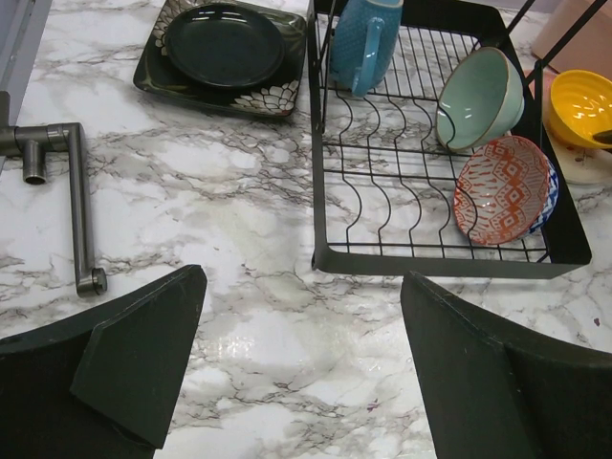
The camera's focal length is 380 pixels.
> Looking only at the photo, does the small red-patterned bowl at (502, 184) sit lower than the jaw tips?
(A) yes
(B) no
(B)
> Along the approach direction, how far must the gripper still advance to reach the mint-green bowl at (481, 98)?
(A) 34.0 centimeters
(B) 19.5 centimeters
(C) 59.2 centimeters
(A)
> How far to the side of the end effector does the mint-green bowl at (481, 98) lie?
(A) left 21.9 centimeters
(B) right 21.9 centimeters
(B)
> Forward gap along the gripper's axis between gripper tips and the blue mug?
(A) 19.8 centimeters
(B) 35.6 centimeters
(B)
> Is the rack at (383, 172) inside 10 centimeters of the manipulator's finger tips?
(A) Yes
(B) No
(B)
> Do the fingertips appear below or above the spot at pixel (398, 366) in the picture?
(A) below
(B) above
(B)
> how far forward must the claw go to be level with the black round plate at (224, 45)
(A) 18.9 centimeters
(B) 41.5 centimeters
(B)
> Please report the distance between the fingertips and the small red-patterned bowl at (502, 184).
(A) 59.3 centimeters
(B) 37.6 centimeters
(B)
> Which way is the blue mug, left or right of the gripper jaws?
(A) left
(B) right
(B)
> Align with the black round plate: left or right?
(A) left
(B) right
(A)
